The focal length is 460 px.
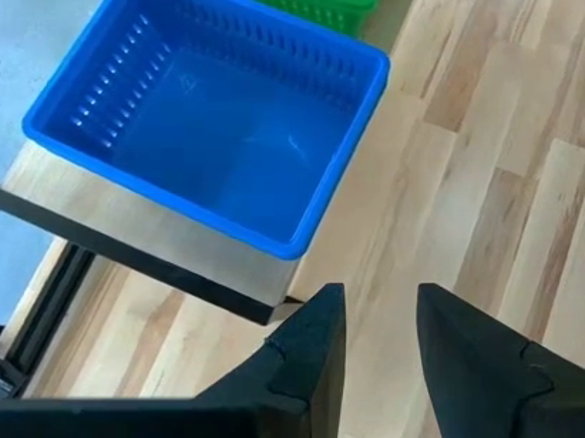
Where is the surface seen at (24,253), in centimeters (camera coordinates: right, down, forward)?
(-75.3, 9.9, 139.3)

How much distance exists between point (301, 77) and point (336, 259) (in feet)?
0.641

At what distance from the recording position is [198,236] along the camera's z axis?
289 millimetres

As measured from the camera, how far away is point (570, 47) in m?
0.448

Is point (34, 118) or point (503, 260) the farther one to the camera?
point (503, 260)

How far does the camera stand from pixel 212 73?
11.88 inches

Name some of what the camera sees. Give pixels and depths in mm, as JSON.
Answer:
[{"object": "blue basket", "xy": [208, 115], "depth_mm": 297}]

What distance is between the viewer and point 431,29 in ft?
1.548

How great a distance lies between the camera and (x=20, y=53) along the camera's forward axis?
157.8cm

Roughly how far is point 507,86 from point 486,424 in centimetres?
45.5

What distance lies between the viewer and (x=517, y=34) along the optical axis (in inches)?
18.06

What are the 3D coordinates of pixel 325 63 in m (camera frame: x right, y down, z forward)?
(0.018, -0.085, 0.252)

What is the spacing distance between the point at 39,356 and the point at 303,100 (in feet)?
1.097

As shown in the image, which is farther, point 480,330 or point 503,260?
point 503,260

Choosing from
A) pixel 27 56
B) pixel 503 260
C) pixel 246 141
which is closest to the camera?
pixel 246 141

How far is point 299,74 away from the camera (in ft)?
0.896

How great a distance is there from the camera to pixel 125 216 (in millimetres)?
299

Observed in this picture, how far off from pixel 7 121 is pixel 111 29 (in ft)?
4.843
